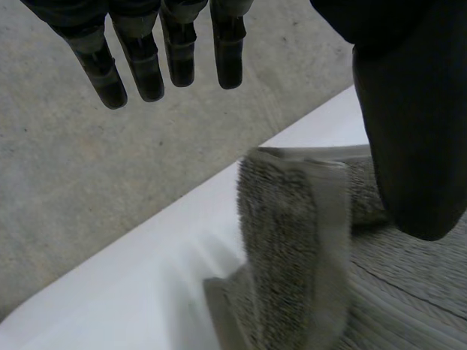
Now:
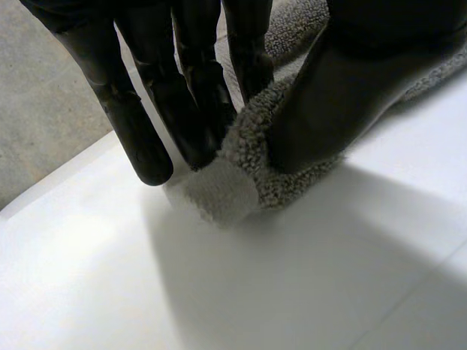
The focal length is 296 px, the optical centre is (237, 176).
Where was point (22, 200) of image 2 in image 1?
[25, 313]
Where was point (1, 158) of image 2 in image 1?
[12, 262]
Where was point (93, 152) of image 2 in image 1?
[110, 258]
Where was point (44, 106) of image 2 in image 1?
[65, 206]
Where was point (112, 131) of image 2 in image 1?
[131, 231]
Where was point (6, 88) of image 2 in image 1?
[29, 189]
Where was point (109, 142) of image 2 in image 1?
[128, 247]
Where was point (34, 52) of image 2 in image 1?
[62, 154]
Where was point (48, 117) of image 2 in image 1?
[67, 217]
